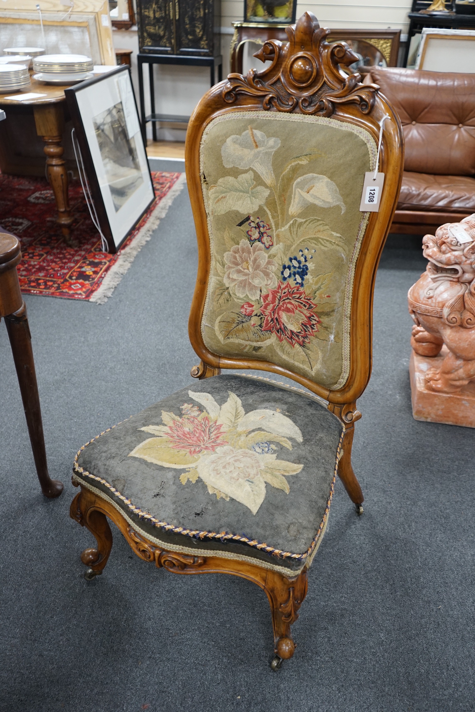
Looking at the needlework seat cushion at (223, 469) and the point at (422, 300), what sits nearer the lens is the needlework seat cushion at (223, 469).
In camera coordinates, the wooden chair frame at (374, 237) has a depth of 4.4 feet.
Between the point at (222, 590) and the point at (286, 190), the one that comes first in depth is the point at (286, 190).
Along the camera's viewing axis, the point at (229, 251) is 4.9 feet out.
